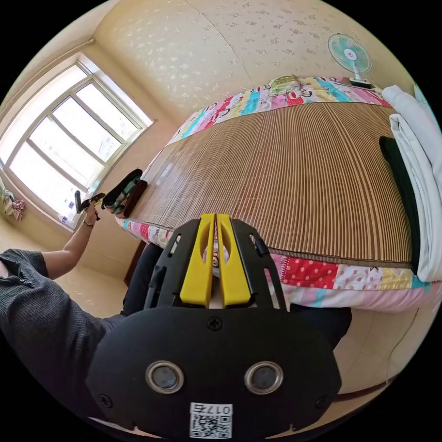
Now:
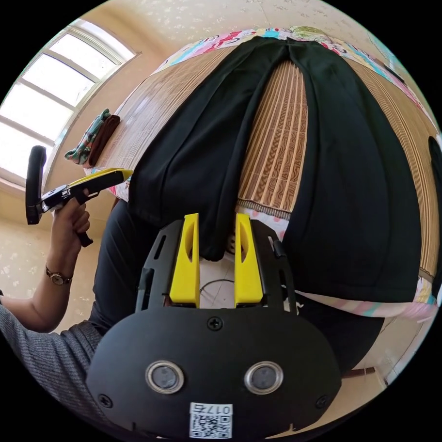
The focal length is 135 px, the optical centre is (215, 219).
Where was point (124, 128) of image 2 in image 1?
[152, 191]
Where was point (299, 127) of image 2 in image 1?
[250, 195]
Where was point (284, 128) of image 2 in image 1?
[242, 198]
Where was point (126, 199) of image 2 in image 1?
[156, 244]
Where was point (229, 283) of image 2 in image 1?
hidden
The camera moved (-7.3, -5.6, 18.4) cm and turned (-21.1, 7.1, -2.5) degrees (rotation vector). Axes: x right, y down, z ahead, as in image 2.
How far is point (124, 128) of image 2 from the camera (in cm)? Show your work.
In image 1: (152, 191)
Lens distortion: too large to triangulate
Depth by eye ≈ 44.6 cm
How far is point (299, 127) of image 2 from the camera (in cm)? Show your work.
In image 1: (250, 195)
Lens distortion: too large to triangulate
Depth by eye ≈ 16.6 cm
